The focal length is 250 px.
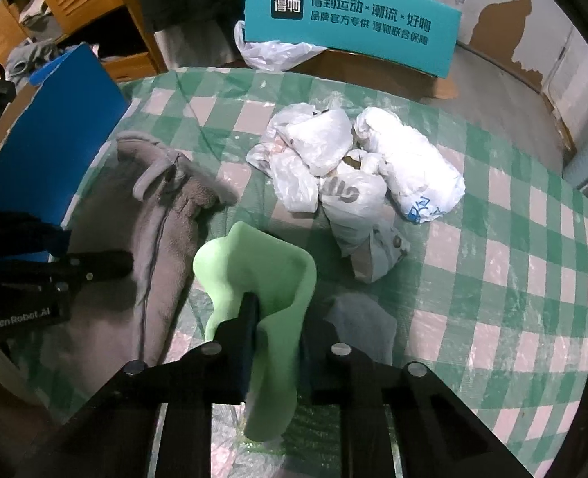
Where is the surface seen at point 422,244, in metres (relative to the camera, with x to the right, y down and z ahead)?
(0.096, 0.004, 0.172)

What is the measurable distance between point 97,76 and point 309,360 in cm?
31.2

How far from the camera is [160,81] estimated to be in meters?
0.212

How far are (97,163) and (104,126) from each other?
51 mm

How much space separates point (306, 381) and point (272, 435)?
0.043m

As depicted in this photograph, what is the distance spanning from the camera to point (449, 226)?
0.173 m

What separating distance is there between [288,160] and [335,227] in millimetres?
54

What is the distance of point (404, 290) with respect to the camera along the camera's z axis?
0.164 m

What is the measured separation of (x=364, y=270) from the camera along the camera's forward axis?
0.151 meters

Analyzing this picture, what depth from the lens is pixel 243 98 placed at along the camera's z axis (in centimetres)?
20.6

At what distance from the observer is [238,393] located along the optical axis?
0.204 ft

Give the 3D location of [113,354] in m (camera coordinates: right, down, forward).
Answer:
(-0.137, 0.090, 0.143)

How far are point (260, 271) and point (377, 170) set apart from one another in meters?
0.095

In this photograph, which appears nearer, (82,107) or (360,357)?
(360,357)

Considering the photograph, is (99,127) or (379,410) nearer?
(379,410)

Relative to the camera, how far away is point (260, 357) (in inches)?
3.45

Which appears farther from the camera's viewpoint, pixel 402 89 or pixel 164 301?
pixel 402 89

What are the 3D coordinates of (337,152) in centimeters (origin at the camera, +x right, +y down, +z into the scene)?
(2.7, -5.3, 14.7)

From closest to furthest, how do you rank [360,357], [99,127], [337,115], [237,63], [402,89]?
[360,357] → [337,115] → [99,127] → [402,89] → [237,63]

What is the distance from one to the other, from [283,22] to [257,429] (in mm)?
470

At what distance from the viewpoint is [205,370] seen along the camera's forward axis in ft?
0.214

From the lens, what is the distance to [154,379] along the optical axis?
0.192ft

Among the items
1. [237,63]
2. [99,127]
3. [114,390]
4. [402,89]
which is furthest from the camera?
[237,63]
